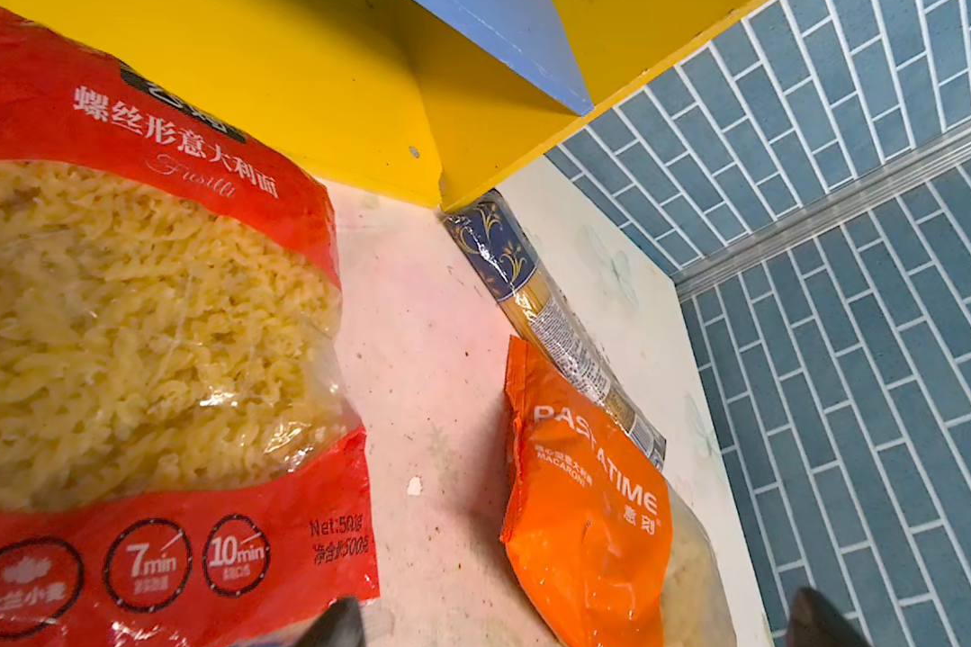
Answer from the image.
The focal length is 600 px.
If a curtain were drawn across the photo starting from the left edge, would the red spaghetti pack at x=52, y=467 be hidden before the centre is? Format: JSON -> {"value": "yes"}
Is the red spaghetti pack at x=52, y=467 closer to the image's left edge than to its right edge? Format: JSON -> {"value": "yes"}
